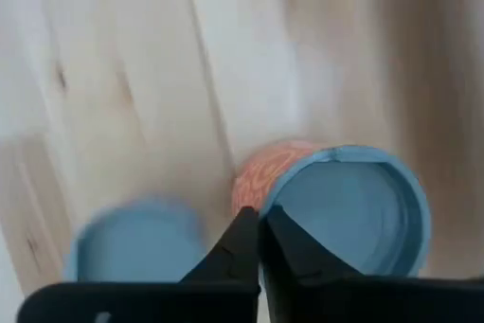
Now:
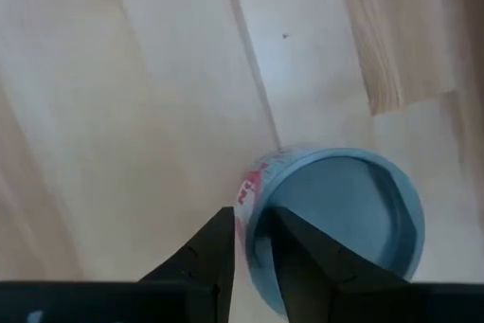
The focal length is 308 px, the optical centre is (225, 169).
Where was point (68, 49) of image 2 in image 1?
[95, 142]
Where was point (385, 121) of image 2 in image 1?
hidden
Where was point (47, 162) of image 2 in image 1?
[76, 218]
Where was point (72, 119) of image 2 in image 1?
[94, 190]
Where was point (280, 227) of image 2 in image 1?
on the gripper
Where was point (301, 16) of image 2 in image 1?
[266, 122]
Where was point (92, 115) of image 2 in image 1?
[108, 188]
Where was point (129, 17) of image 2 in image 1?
[137, 121]
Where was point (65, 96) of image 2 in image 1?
[91, 174]
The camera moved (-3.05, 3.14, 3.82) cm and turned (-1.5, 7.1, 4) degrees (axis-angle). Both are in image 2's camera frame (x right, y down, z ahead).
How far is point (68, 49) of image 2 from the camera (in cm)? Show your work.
In image 1: (95, 142)
Lens distortion: small
With the camera's turn undone = (95, 142) rotated by (1.5, -7.1, -4) degrees = (45, 143)
Parallax in y = 143 − 49 = 94 px
Pixels from centre = 143 − 169 = -26 px
Depth = (focal length × move down − pixels from centre × move ahead) ÷ parallax = (308 × 3.14 − (-26) × 3.82) ÷ 94 = (967.12 − (-99.32)) ÷ 94 = 1066.44 ÷ 94 = 11.3 cm
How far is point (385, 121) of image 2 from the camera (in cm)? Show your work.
In image 1: hidden, so can't triangulate
Depth ≈ 13.1 cm
